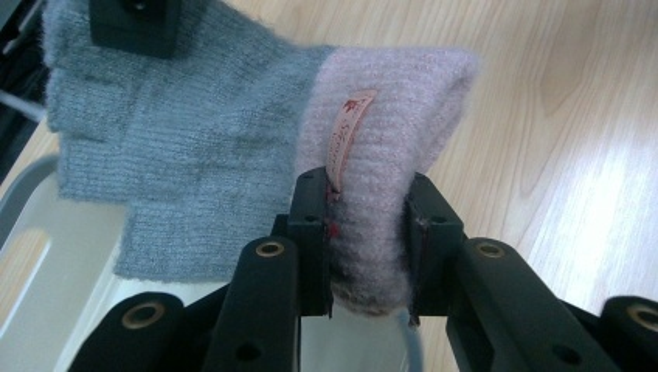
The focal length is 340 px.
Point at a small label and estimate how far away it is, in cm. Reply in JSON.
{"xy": [346, 132], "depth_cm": 9.9}
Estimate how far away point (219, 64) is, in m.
0.120
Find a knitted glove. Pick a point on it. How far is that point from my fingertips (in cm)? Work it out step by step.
Where the fingertips would meet: pixel (357, 208), depth: about 11.4 cm
Knitted glove: pixel (194, 146), depth: about 11.4 cm
Forward = object depth - fingertip depth = 11.4 - 11.4 = 0.0 cm
Right of the fingertips: about -5.5 cm
Down from the fingertips: about -2.1 cm
Distance = sqrt(forward^2 + right^2 + down^2) = sqrt(0.0^2 + (-5.5)^2 + (-2.1)^2) = 5.9 cm
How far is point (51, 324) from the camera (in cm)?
25.3
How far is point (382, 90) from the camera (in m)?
0.103
